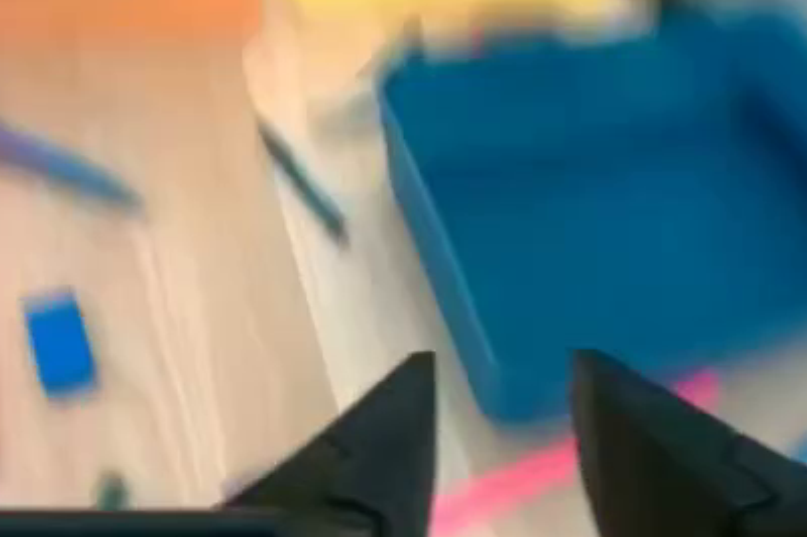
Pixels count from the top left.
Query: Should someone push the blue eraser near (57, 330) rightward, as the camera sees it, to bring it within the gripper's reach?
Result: yes
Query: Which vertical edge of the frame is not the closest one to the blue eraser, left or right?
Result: right
